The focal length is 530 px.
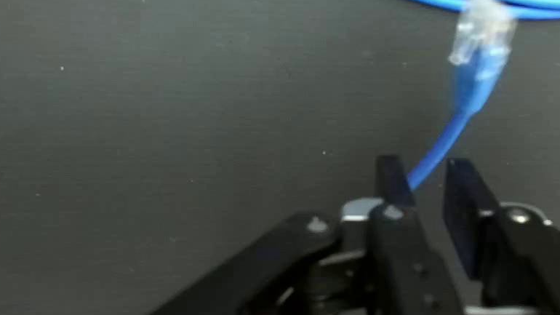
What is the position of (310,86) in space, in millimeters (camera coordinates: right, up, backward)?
(15, 34, -259)

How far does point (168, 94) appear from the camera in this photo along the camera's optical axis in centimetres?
26.4

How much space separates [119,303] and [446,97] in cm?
21.3

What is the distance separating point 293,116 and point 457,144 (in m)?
0.086

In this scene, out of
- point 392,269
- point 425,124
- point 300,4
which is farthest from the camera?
point 425,124

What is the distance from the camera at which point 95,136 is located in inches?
10.80

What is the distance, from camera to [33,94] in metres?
0.267

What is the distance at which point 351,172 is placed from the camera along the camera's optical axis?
0.276 m

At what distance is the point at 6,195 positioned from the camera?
0.289m

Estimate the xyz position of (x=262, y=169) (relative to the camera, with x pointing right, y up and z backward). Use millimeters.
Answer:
(-9, -6, -278)

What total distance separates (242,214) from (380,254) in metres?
0.186

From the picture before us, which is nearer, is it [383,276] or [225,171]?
[383,276]

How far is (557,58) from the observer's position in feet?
0.812

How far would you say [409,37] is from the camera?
0.810 feet

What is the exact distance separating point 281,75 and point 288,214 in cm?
7.7

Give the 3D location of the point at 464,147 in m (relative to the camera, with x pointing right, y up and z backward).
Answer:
(0.095, 0.005, -0.268)

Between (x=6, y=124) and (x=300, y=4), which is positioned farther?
(x=6, y=124)

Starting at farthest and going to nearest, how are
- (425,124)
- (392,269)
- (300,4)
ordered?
1. (425,124)
2. (300,4)
3. (392,269)

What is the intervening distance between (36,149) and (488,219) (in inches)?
9.01

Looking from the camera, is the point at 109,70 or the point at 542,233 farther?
the point at 109,70

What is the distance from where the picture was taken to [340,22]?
0.246 metres

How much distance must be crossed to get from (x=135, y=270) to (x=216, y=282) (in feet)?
0.711

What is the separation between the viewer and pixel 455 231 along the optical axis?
15.7cm
